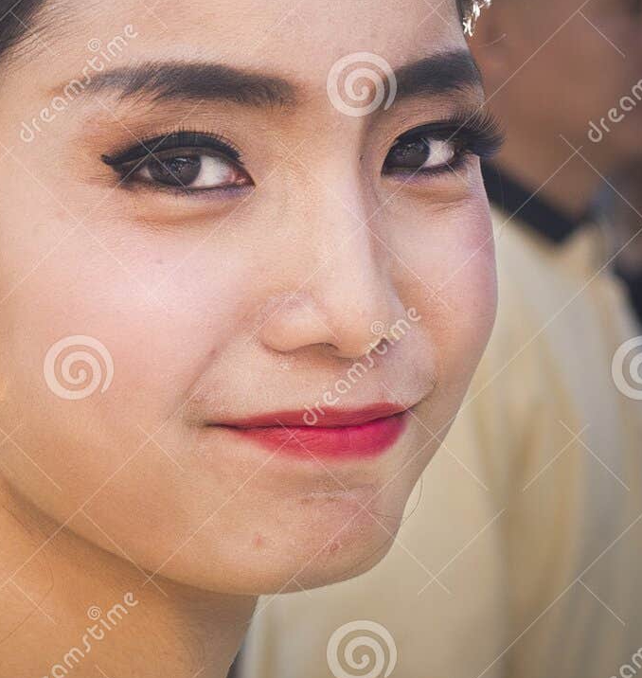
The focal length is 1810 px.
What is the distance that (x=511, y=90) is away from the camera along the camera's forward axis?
267cm

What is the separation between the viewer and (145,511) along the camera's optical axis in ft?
4.03

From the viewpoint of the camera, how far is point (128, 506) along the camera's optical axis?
4.05ft

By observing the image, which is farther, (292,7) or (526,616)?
(526,616)

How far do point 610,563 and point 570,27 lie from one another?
0.83 meters

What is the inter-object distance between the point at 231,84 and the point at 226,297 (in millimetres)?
141

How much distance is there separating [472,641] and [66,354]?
1107 mm

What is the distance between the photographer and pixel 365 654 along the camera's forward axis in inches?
84.4

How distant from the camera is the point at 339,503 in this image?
123 cm

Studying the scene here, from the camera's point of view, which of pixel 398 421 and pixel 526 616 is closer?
pixel 398 421

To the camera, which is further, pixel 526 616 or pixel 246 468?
pixel 526 616

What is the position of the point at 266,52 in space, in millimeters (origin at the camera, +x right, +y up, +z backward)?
(-36, 190, -1196)

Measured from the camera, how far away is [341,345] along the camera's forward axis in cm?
119

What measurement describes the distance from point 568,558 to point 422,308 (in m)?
1.21

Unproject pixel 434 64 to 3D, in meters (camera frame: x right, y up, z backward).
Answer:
(0.08, 0.20, -1.29)

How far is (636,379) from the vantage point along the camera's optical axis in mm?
2716

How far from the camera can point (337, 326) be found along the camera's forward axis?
3.87ft

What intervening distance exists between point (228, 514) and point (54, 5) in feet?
1.20

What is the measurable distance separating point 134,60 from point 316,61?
0.12 meters

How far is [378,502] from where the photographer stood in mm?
1258

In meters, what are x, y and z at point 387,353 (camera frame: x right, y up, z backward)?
(0.04, -0.01, -1.22)
